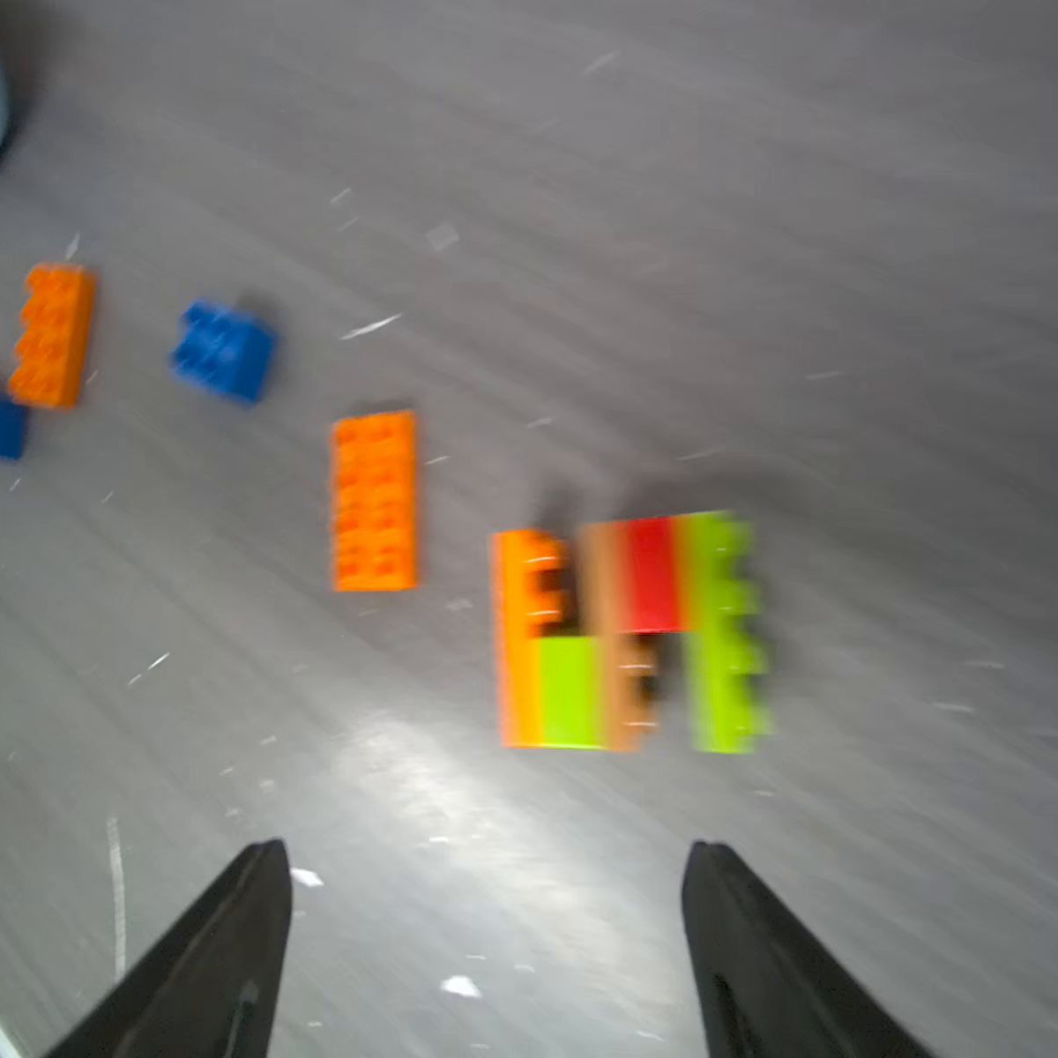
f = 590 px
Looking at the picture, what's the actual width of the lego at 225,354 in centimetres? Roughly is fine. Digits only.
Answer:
4
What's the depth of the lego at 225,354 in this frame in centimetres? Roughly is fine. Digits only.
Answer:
25
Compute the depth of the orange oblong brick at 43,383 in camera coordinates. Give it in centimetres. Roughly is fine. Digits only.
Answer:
29
